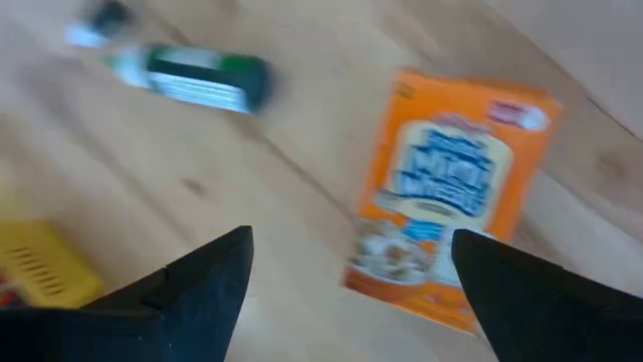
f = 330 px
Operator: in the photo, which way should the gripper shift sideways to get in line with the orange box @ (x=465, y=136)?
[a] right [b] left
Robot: a
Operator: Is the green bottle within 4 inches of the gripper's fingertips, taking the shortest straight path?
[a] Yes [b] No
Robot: b
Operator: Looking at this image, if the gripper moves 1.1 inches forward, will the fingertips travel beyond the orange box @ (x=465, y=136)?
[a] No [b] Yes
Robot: a
